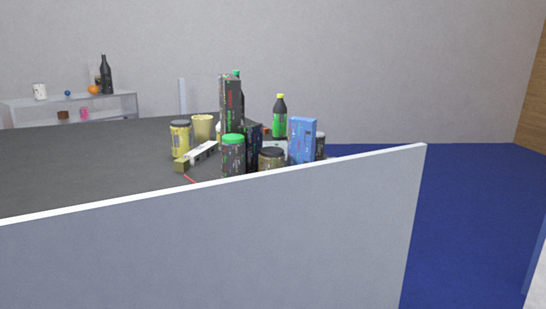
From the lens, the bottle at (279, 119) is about 60.1 inches away.
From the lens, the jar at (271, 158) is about 42.3 inches away.
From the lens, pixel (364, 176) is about 34.9 inches away.
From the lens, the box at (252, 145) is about 44.1 inches away.
